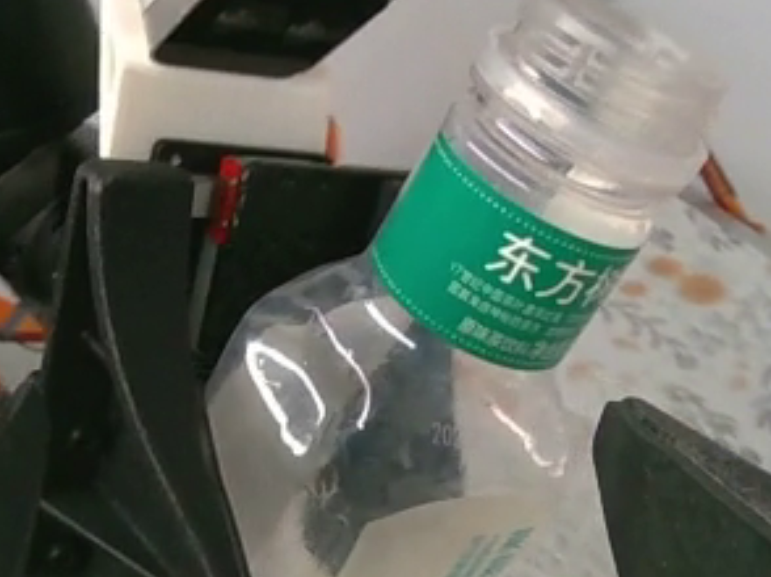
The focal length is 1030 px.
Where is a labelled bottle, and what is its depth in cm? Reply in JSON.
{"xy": [397, 449], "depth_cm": 18.0}
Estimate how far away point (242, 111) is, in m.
0.234
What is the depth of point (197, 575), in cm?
19.8
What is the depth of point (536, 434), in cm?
18.5
